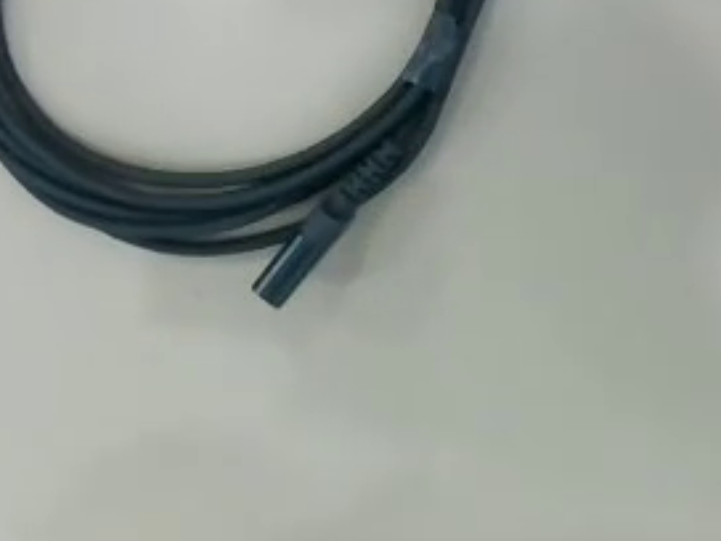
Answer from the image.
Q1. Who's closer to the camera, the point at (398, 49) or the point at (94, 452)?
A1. the point at (398, 49)

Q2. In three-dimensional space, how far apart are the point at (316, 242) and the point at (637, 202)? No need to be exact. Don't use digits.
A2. nine centimetres

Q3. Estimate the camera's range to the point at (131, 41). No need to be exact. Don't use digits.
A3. twenty-eight centimetres

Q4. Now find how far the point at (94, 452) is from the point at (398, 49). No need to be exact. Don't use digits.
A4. sixteen centimetres

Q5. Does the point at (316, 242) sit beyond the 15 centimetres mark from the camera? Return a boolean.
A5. true

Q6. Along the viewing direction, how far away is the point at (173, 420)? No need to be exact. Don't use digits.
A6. thirty centimetres

